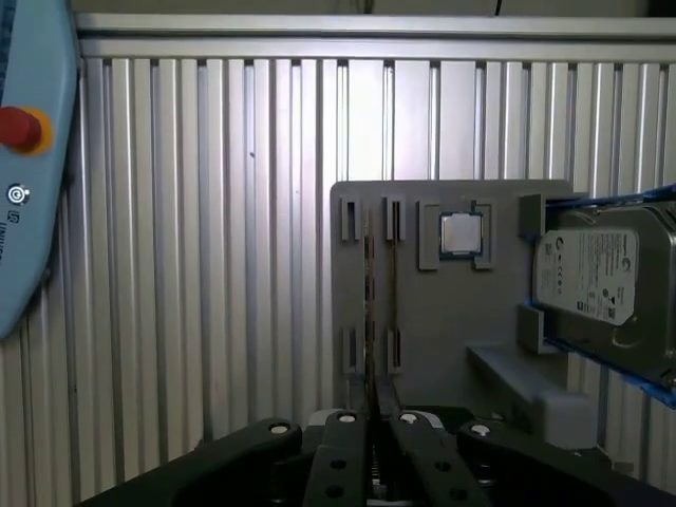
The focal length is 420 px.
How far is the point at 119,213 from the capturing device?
35.5 cm

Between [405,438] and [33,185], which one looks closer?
[405,438]

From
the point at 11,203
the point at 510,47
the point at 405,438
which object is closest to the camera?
the point at 405,438

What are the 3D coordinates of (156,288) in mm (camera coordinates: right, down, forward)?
(-158, 26, 361)

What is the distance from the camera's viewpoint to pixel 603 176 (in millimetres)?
360

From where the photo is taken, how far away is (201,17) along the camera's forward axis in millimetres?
344

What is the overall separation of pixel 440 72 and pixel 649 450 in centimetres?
38.7

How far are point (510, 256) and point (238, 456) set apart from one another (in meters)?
0.316

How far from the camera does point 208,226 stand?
0.357 m

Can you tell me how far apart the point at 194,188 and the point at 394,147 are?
0.174 metres

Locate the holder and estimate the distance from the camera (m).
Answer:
(423, 350), 0.359 m

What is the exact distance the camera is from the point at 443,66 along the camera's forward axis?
1.152 ft

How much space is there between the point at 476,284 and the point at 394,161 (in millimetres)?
127

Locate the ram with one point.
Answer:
(370, 306)

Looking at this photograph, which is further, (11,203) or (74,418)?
(74,418)

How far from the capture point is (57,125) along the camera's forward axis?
0.321 meters

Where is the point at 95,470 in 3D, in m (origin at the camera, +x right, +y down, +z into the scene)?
(-0.218, 0.190, 0.370)

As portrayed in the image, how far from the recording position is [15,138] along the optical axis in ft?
0.996

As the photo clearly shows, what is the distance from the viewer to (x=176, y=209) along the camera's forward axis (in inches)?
14.02
